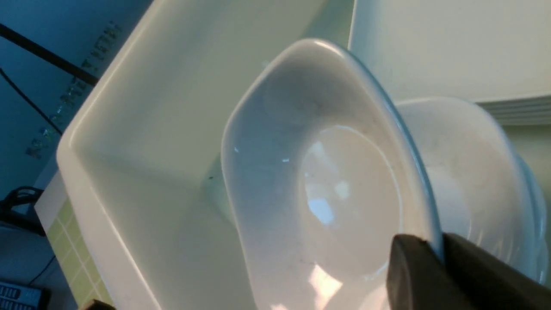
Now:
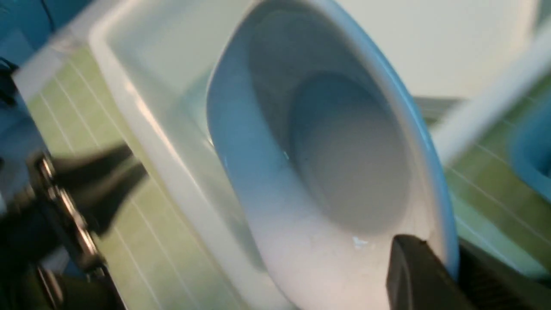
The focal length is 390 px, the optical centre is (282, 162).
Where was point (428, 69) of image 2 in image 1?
[538, 14]
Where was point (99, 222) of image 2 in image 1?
moved
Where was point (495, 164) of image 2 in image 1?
out of view
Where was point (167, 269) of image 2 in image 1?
out of view
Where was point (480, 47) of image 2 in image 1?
out of view
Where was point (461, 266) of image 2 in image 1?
on the gripper
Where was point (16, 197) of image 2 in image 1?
moved
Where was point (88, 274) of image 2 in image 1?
out of view
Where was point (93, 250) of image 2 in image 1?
out of view
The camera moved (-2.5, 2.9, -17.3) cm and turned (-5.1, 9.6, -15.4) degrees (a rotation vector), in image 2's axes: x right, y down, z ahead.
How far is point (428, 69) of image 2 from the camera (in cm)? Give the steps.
Match in image 1: (538, 14)
Lens distortion: small
Without the rotation = (538, 14) rotated by (5.1, -9.6, 15.4) degrees = (491, 51)
Parallax in x = 491 - 428 = 63 px
Pixels from centre = 491 - 282 = 209 px
Depth = (focal length × move right - pixels from centre × move ahead) / parallax = (390 × (-2.5) - 209 × (-17.3)) / 63 = (-975 - (-3615.7)) / 63 = 2640.7 / 63 = 41.9 cm
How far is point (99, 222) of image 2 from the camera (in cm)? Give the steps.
Match in image 1: it moved, so can't triangulate
Depth by eye ≈ 37.7 cm
